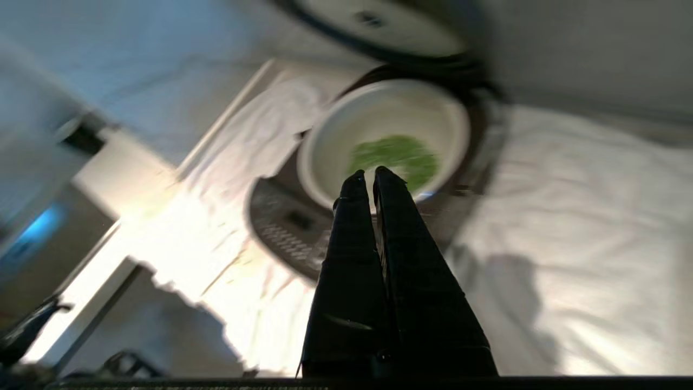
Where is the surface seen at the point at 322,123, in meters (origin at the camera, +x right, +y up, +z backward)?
(-0.035, 0.114, -0.536)

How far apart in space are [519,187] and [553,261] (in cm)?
12.0

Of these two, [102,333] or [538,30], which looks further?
[102,333]

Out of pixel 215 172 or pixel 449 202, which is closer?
pixel 449 202

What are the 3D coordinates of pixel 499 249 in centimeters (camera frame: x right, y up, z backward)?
(22.3, -7.6, -49.5)

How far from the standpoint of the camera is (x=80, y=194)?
1.126 meters

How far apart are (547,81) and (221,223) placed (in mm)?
665

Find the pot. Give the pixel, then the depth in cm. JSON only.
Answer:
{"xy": [379, 136], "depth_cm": 58.0}

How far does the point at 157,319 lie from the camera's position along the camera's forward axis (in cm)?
95.7

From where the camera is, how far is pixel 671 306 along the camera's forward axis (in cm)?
40.3

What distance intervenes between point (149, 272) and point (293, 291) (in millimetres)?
509

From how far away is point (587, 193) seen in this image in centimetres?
48.6

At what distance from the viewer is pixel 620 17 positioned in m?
0.412

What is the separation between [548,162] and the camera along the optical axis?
1.716 ft

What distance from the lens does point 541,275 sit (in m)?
0.462

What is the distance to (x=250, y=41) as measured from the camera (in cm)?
87.5

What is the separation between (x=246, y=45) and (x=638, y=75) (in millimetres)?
795

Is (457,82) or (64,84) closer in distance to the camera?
(457,82)
